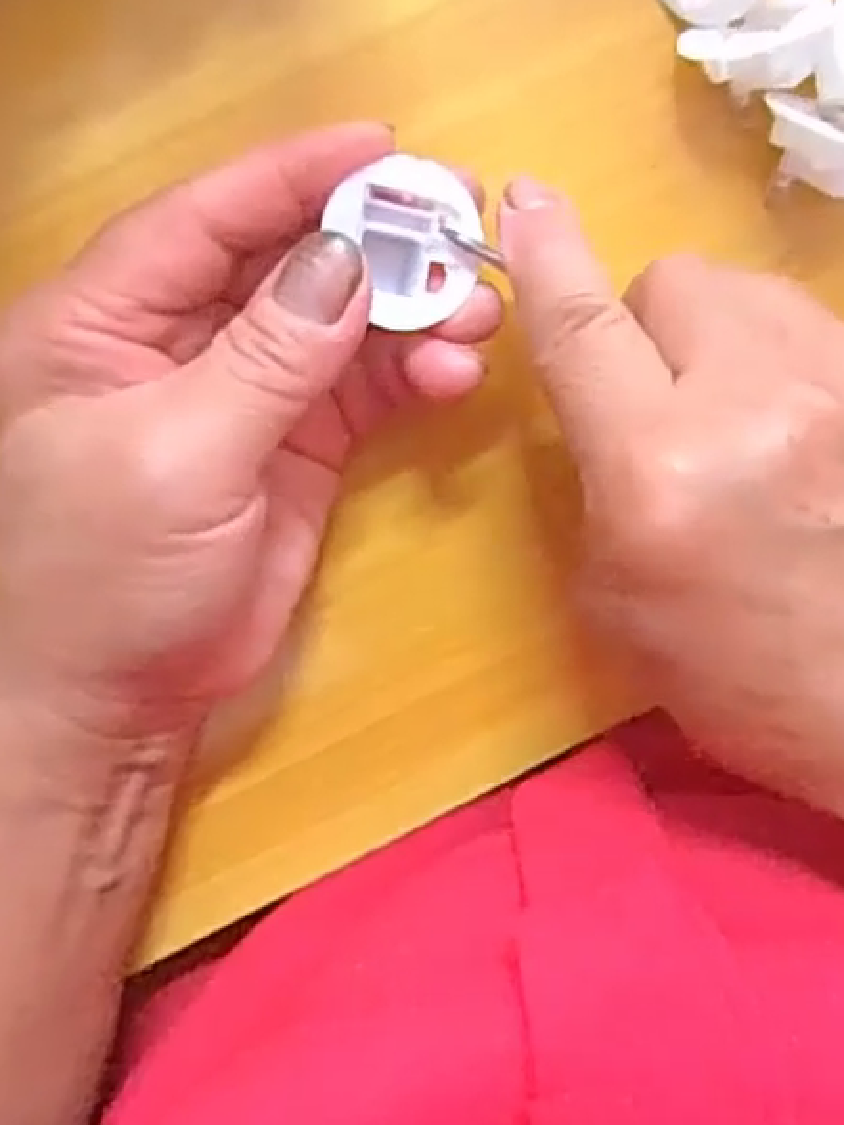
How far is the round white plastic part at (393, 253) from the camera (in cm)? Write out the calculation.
Edges: (372, 162), (452, 317)
Actual size ≈ 3.4 cm
Size in pixels = √((452 − 372)² + (317 − 162)²) = 174 px
Focal length ≈ 1190 px
Depth = focal length × actual size / size in pixels = 1190 × 3.4 / 174 = 23.3 cm
